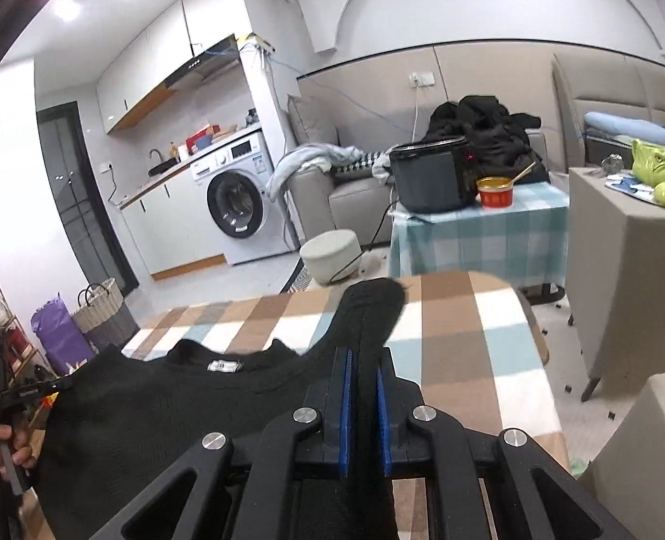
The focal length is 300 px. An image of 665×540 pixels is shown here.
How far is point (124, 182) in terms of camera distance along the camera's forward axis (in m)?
2.805

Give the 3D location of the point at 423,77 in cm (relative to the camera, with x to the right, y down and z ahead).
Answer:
(72.2, -164.0, 199.3)

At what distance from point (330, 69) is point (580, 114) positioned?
222.3 cm

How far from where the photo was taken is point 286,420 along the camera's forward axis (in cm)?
7.4

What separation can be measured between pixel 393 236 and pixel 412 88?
1868 millimetres

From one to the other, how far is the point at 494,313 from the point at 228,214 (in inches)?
89.17

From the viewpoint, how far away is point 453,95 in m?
2.003

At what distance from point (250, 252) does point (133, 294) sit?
182.0cm

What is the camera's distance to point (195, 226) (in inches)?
98.30

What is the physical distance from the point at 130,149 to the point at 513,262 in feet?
13.274

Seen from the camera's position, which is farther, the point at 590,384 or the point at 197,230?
the point at 197,230

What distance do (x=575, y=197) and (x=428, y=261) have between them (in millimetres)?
498

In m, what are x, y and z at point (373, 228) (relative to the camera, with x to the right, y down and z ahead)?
(0.237, -0.245, 1.694)

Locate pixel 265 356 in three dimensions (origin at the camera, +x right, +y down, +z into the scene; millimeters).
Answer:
(-81, 102, 333)

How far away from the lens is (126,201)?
2.684 metres

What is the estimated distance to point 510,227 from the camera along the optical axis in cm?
77.0

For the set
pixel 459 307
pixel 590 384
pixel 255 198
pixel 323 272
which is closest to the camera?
pixel 459 307

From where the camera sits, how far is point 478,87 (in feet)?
6.286

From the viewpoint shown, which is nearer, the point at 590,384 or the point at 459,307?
the point at 459,307

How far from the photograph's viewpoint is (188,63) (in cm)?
192.7

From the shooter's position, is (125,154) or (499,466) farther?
(125,154)

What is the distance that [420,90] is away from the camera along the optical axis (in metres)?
2.043

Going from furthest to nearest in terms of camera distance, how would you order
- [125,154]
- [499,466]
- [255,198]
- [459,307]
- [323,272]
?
[125,154] > [255,198] > [323,272] > [459,307] > [499,466]
